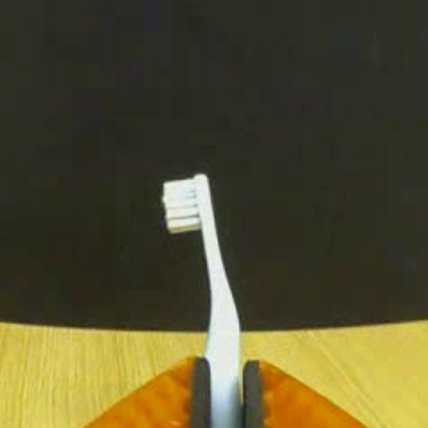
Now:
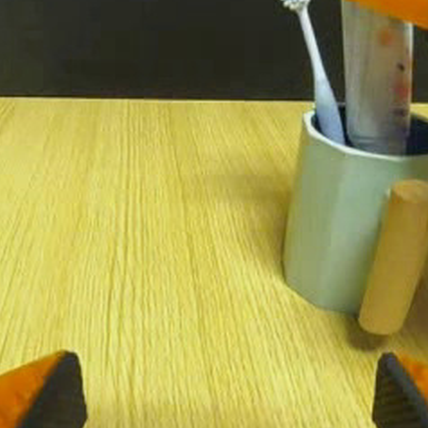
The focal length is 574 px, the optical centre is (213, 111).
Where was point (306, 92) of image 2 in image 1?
[204, 323]
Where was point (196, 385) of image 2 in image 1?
out of view
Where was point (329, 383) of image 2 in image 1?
out of view
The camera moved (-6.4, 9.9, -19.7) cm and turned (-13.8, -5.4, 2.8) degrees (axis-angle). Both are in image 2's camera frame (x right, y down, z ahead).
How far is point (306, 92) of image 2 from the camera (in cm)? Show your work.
In image 1: (204, 323)
Lens distortion: too large to triangulate
Estimated depth: about 61.9 cm
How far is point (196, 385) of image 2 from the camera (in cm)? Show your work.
In image 1: out of view, so can't triangulate
Estimated depth: about 25.1 cm
